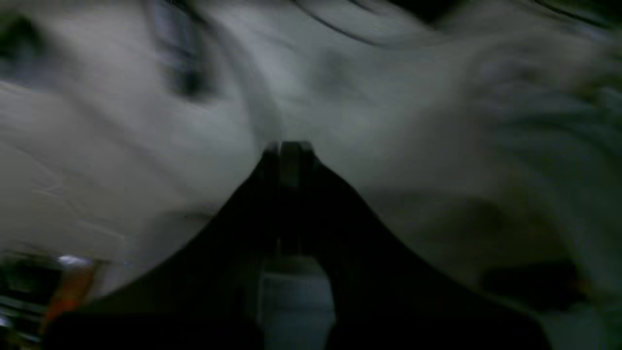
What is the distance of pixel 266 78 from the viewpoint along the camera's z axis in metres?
0.177

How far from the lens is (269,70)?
173 millimetres
